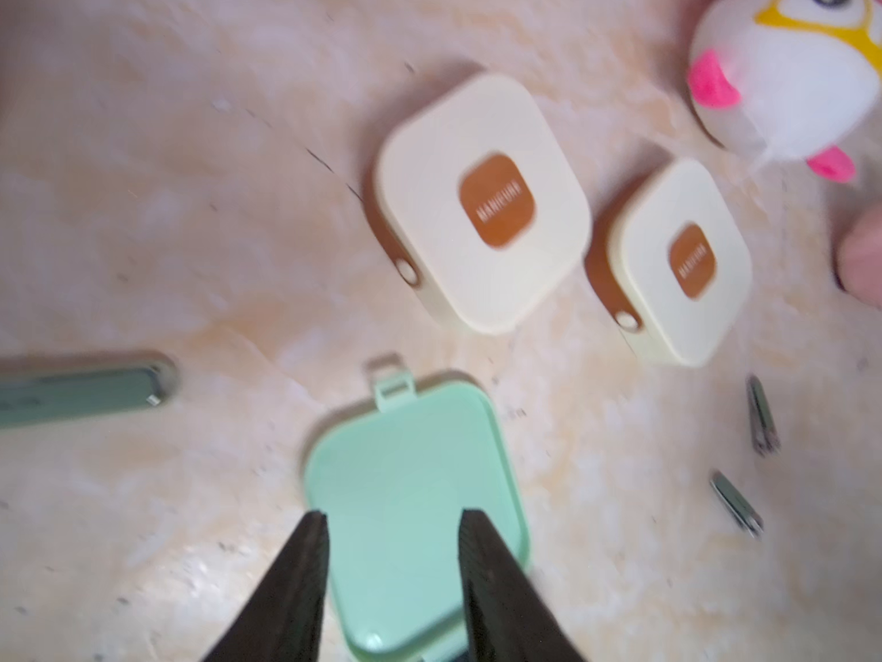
Operator: Am I, at my fingertips, closer than 52 cm to the pink toy near (798, 36)?
Robot: Yes.
Operator: What move in the gripper's own frame would carry the fingertips to the lid near (479, 195)?
Robot: 4.4 cm right, 5.0 cm up, 13.0 cm forward.
